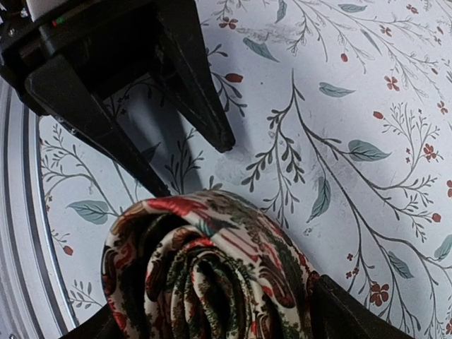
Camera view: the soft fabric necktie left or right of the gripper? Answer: Left.
